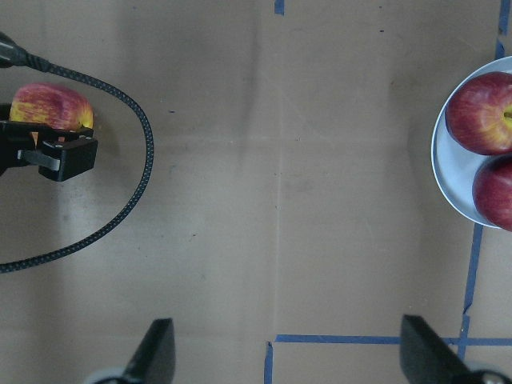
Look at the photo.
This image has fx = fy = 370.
The gap between the jaw tips and the apple at <478, 110> is about 0.292 m.
Centering the tool tip on the plate at <456, 166> calls for a sideways translation of 0.206 m to the right.
The z-distance from the camera to the plate at <456, 166> is 0.408 m.
